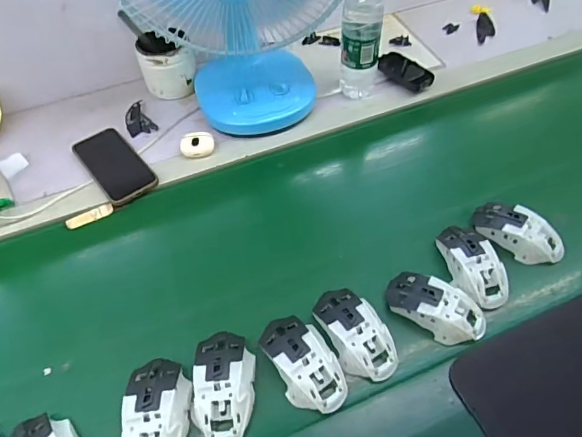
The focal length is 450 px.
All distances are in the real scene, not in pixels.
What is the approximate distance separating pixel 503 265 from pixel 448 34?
1.840 ft

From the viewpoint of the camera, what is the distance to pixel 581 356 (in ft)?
1.733

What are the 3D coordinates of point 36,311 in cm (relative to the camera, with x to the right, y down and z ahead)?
(-41.1, 15.0, 72.6)

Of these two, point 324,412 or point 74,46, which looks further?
point 74,46

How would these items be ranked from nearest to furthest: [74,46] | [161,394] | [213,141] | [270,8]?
[161,394] → [270,8] → [213,141] → [74,46]

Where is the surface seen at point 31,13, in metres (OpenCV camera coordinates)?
(-0.413, -0.326, 0.715)

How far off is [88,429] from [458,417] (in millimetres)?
582

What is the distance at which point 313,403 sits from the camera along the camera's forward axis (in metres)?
0.470

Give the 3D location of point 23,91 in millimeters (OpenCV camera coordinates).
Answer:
(-466, -222, 784)

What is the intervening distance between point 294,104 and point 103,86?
0.375 metres

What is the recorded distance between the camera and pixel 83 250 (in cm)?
74.9

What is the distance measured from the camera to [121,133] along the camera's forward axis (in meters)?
0.751

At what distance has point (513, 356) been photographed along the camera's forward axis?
0.610 meters

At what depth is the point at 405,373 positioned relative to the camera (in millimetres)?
499

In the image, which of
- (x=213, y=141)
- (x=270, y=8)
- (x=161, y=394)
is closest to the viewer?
(x=161, y=394)

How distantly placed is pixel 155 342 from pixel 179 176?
0.290m

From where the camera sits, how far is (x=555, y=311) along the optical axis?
56.0cm

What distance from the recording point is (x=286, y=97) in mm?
727

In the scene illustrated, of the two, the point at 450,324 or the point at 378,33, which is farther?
the point at 378,33

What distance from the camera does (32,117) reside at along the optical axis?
30.87 inches

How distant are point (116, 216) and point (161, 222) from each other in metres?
0.075

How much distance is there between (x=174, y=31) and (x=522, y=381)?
2.200 feet

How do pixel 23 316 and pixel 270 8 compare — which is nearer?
pixel 270 8
